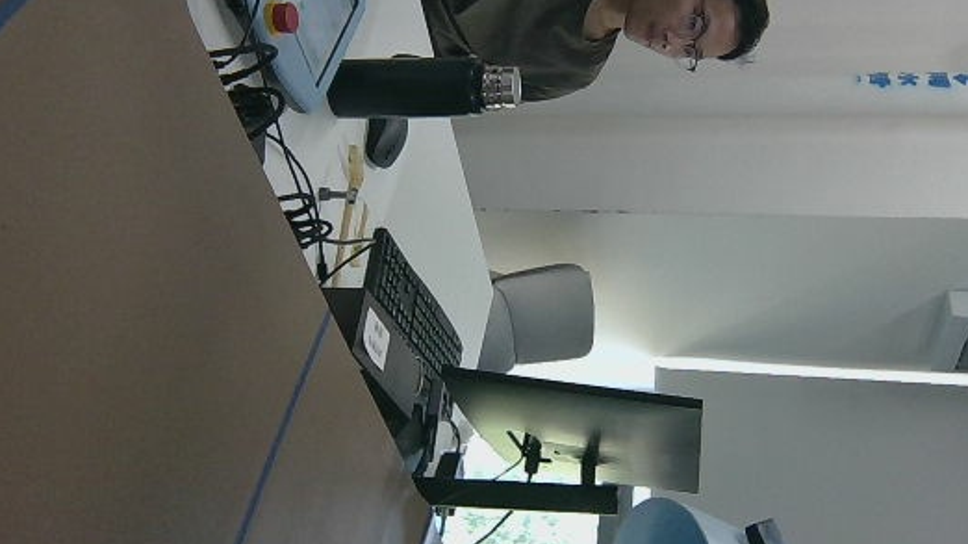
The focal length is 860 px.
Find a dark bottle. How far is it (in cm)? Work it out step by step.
Location: (405, 86)
Edges: (424, 57), (425, 115)
Size in the image = sqrt((425 - 424)^2 + (115 - 57)^2) = 58 px
Physical size: about 6.8 cm
Depth = focal length * physical size / size in the image = 860 * 6.8 / 58 = 100.8 cm
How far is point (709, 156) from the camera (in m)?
2.494
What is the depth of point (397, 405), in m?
1.107
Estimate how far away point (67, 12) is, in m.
0.469
